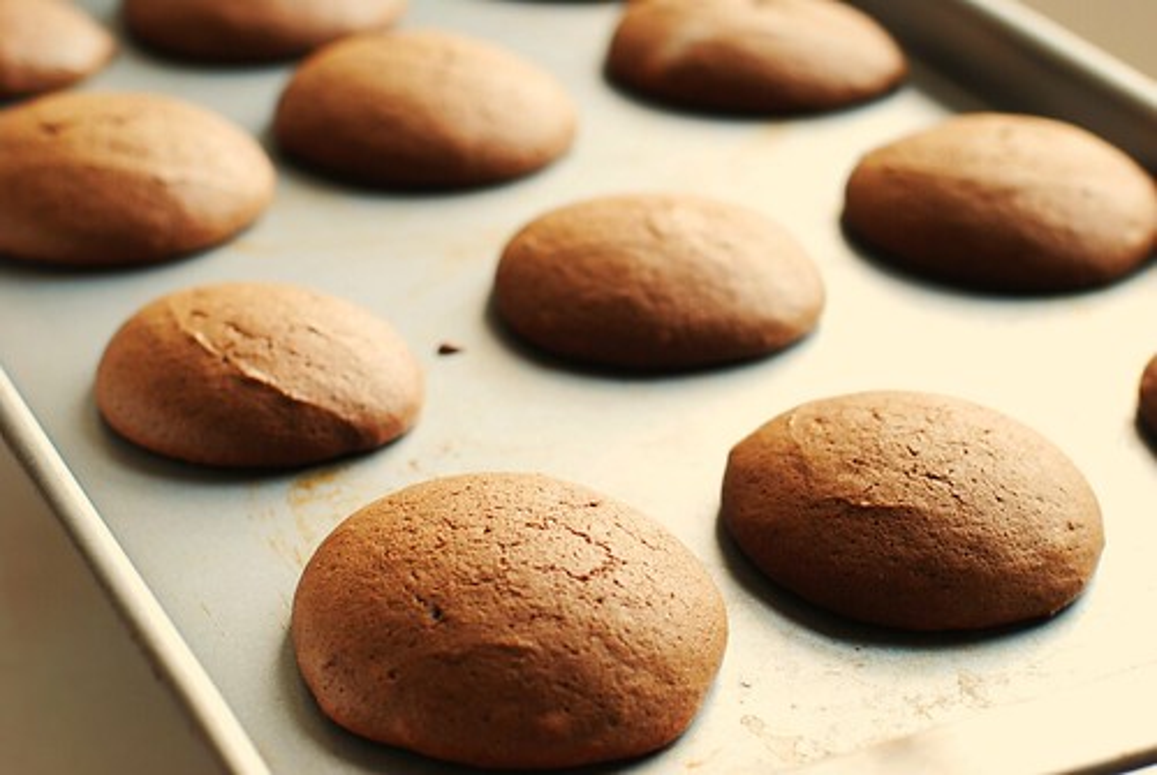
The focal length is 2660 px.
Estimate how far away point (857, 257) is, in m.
0.634
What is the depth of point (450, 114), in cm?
66.7
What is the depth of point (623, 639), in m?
0.475
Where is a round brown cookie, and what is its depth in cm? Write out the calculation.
Location: (912, 512)
Endpoints: (723, 484), (1102, 544)
Size in the image = sqrt((1102 - 723)^2 + (544 - 484)^2) = 384 px
Real size: about 7.4 cm
Distance from the camera = focal length * real size / size in the image = 2660 * 7.4 / 384 = 51.3 cm
